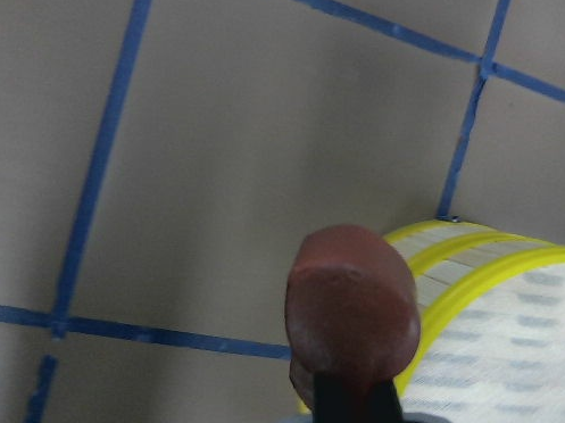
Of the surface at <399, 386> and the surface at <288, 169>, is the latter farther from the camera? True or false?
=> True.
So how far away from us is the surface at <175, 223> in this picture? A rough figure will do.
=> Approx. 35 cm.
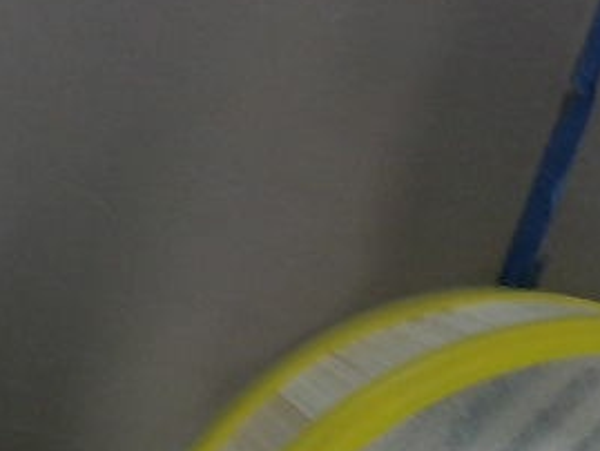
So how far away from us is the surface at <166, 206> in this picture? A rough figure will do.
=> Approx. 28 cm.
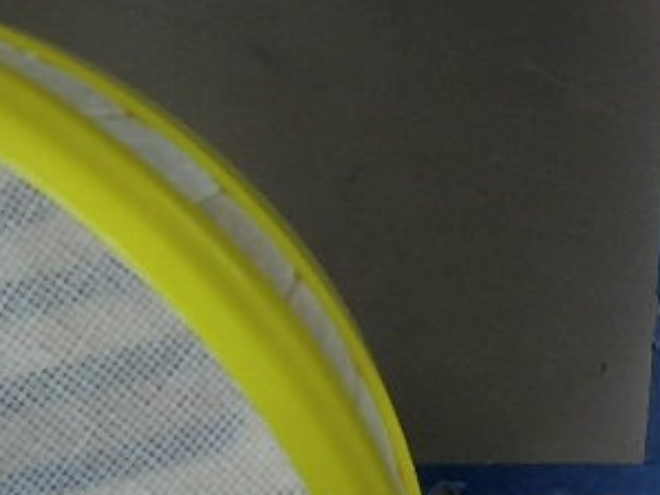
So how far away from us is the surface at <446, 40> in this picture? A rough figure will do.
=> Approx. 26 cm.
